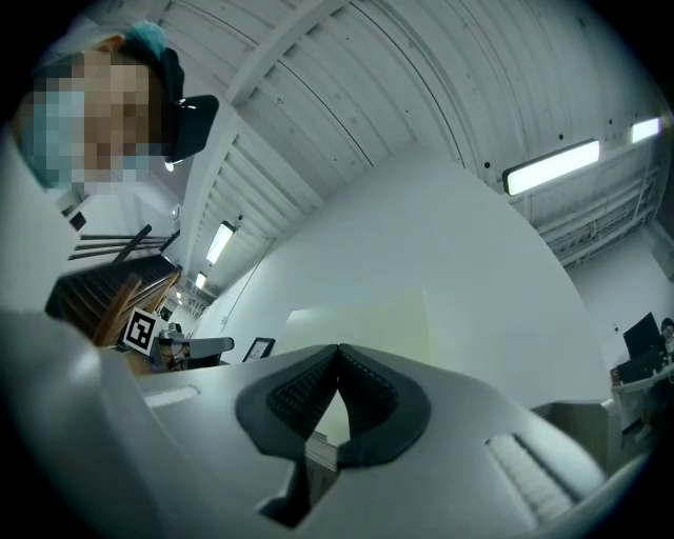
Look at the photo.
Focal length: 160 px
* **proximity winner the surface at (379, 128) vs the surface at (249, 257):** The surface at (379, 128).
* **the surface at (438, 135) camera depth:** 94 cm.
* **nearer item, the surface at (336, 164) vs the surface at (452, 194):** The surface at (452, 194).
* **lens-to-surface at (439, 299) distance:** 28 cm.
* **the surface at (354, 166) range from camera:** 132 cm.
